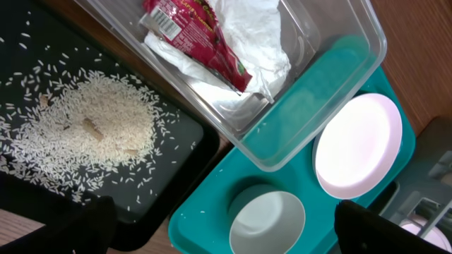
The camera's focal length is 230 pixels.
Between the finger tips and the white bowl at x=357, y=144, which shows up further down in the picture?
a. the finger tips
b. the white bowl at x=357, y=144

a

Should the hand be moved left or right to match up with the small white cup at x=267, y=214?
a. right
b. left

a

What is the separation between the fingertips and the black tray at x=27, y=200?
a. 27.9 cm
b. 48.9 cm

a

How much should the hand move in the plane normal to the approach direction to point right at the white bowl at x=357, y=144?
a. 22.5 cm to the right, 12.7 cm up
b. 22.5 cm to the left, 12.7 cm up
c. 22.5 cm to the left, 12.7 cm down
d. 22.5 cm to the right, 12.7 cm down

d

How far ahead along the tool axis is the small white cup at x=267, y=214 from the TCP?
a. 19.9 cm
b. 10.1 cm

a

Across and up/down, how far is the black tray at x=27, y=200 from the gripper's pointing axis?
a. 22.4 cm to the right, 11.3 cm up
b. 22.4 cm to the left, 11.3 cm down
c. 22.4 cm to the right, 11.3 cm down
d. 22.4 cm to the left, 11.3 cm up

b

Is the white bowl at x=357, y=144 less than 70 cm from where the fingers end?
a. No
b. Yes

b

